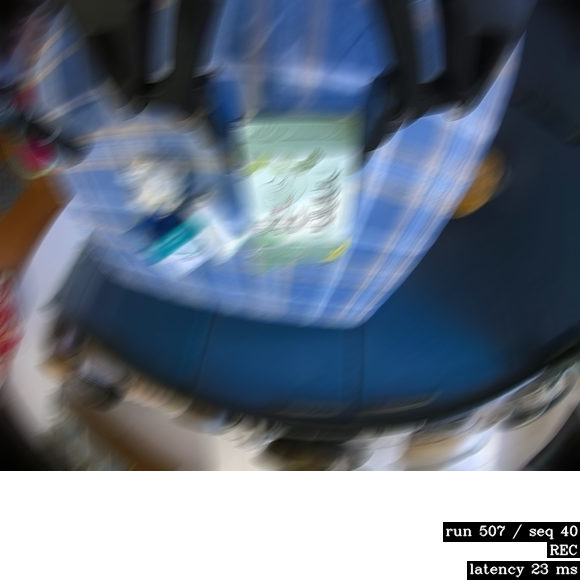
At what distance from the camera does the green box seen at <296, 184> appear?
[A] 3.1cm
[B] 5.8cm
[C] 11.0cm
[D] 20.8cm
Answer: C
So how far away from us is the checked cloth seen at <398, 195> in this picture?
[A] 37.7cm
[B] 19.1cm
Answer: B
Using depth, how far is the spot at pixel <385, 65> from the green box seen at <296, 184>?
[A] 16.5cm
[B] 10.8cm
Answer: B
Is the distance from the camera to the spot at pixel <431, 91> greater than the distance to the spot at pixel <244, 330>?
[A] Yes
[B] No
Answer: B
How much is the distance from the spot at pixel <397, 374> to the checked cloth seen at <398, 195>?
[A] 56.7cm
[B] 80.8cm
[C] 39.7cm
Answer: C
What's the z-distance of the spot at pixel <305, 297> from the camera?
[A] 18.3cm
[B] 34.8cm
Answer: B
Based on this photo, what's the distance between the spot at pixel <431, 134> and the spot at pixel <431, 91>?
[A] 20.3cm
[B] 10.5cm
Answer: B
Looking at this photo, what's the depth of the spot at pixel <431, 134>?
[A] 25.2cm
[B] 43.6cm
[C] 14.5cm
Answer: C
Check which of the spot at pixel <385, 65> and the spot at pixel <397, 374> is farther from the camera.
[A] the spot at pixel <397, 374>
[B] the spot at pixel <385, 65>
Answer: A
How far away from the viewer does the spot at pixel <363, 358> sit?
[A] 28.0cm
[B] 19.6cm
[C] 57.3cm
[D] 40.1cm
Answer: D
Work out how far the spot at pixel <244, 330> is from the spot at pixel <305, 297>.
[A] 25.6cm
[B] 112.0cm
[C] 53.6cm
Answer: A
